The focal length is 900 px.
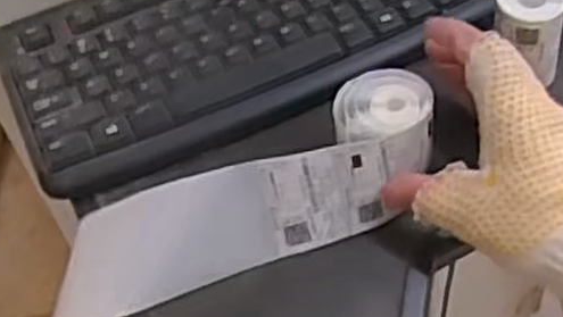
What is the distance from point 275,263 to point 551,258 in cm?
15.5

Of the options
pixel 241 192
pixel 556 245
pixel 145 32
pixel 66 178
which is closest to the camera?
pixel 556 245

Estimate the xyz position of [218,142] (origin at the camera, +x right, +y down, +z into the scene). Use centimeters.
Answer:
(-3.7, -1.0, 55.2)

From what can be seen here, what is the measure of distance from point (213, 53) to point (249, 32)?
27 mm

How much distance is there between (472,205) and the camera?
0.446m

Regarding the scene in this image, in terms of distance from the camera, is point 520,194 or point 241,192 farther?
point 241,192

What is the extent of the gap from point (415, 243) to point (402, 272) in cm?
1.8

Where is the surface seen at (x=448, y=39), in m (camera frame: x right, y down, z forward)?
(0.086, -0.062, 0.459)

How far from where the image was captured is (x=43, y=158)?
541 millimetres

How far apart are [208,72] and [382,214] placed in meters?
0.147

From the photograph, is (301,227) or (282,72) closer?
(301,227)

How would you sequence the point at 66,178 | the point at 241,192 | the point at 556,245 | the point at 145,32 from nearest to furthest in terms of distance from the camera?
the point at 556,245 → the point at 241,192 → the point at 66,178 → the point at 145,32

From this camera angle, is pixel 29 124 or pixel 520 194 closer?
pixel 520 194

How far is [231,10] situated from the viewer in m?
0.591

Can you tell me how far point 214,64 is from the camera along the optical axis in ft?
1.862

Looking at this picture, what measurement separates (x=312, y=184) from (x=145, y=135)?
11.9 cm

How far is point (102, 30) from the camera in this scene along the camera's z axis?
0.596 metres

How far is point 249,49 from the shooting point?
57.1cm

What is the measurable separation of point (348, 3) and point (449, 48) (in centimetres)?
13.8

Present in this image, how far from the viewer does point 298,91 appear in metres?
0.548

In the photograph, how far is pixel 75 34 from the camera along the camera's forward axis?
595 millimetres

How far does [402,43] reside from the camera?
556 millimetres

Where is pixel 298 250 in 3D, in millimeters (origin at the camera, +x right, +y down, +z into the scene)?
(10, 50, 502)
